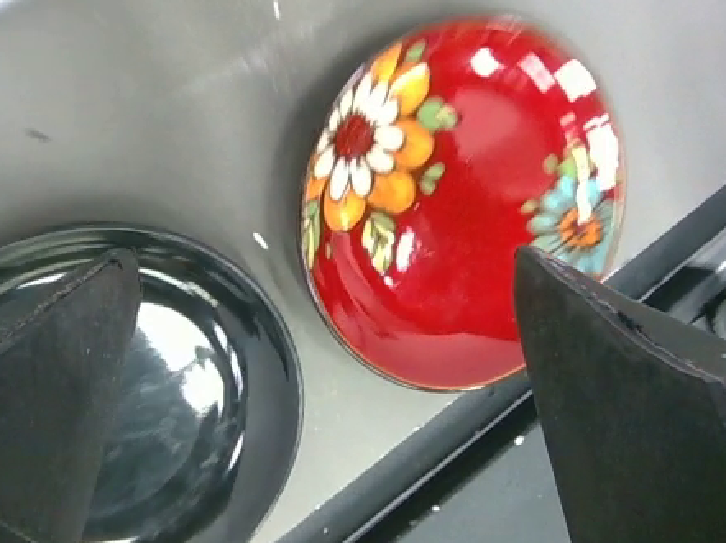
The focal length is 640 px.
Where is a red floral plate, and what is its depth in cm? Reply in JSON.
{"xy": [468, 146], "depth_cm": 27.6}
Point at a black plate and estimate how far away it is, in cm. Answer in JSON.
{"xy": [206, 427], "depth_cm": 24.5}
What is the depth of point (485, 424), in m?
0.312
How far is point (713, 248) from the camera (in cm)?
35.7
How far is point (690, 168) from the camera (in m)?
0.337
